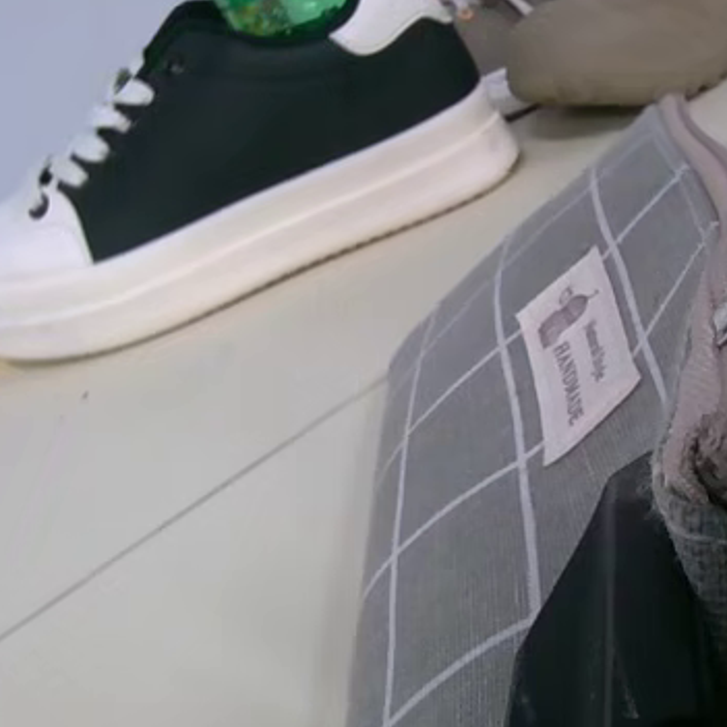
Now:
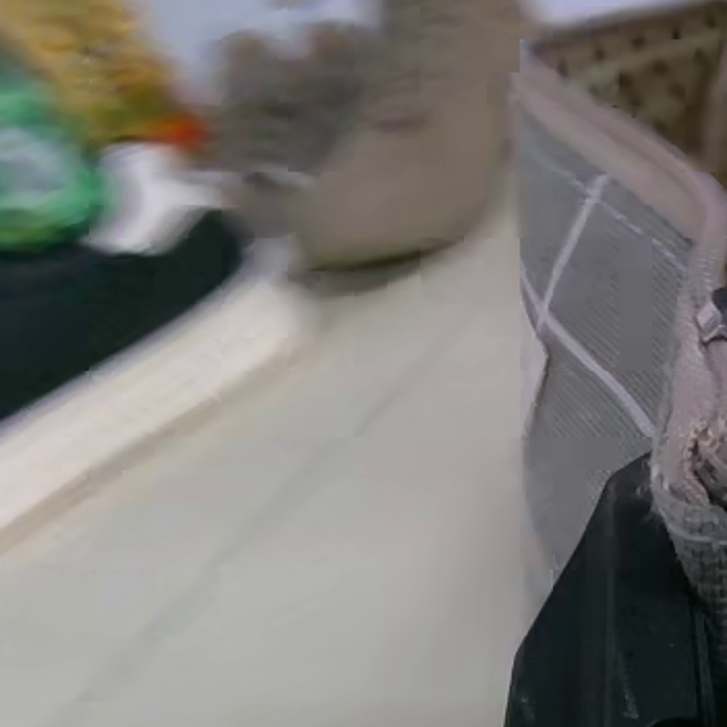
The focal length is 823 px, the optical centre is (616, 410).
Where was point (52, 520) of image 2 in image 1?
[253, 302]
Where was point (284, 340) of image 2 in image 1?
[481, 174]
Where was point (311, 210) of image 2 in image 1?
[542, 42]
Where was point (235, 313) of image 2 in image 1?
[448, 136]
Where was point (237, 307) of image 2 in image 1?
[451, 130]
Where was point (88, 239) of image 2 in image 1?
[325, 34]
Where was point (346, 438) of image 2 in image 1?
hidden
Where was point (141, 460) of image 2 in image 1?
[338, 263]
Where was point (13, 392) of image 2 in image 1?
[238, 173]
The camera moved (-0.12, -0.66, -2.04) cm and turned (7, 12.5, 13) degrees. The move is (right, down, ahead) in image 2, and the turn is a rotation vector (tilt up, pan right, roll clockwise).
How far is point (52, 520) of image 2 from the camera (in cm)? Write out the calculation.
In image 1: (253, 302)
Lens distortion: too large to triangulate
Depth ~ 34.1 cm
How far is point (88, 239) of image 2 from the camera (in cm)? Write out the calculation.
In image 1: (325, 34)
Lens distortion: too large to triangulate
Depth ~ 33.5 cm
